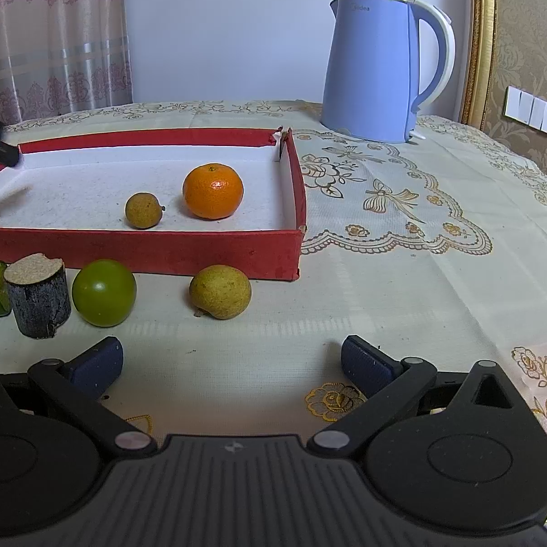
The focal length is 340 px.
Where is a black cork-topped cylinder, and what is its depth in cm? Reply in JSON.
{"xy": [37, 294], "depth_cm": 15.0}
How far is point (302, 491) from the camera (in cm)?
4.3
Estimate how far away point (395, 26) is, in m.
0.347
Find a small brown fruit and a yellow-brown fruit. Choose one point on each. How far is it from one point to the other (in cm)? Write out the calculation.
Small brown fruit: pixel (144, 211), depth ≈ 22.9 cm
Yellow-brown fruit: pixel (220, 291), depth ≈ 16.0 cm
Difference in the image plane ≈ 7.4 cm
Depth difference = 22.9 − 16.0 = 6.9 cm
Straight-line distance = √(difference in the image plane² + depth difference²) = √(7.4² + 6.9²) = 10.1 cm
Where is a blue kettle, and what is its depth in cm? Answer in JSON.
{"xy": [385, 66], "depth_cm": 38.6}
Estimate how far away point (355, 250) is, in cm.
22.3
